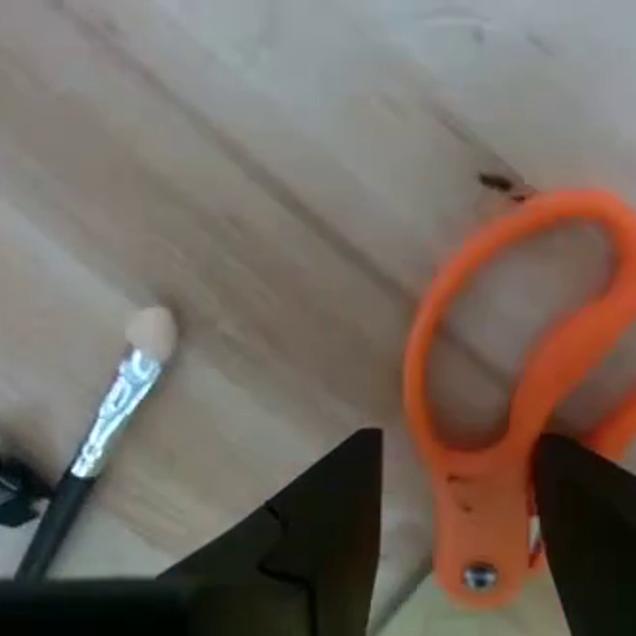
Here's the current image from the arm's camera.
Q: If the silver ferrule located at (x=139, y=366) were pushed to the right in the image, would it end up nearer the photo's centre?
Options: yes | no
A: yes
Q: Numbering them 1 and 2 from the right in this photo, which gets number 1, the scissors located at (x=489, y=556) or the silver ferrule located at (x=139, y=366)?
Options: the silver ferrule | the scissors
A: the scissors
Q: If you had to point to where the scissors located at (x=489, y=556) is, would you point left or right of centre?
Options: left | right
A: right
Q: Moving your eyes upward from the bottom of the picture, which do you hit first: the silver ferrule located at (x=139, y=366) or the scissors located at (x=489, y=556)?
Options: the scissors | the silver ferrule
A: the scissors
